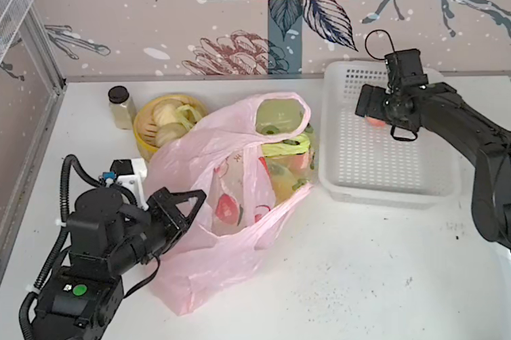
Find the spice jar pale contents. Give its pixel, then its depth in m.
(120, 99), 1.063 m
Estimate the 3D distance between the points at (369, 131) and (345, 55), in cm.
22.3
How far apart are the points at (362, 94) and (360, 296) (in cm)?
39.1
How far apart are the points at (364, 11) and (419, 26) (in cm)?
14.8
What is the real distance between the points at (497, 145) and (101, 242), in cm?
51.2
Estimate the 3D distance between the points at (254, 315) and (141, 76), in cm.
68.2
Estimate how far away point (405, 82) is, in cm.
87.2
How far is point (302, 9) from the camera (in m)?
1.159
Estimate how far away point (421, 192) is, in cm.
100.7
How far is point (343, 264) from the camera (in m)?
0.918
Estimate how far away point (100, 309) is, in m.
0.569
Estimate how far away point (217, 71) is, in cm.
127.2
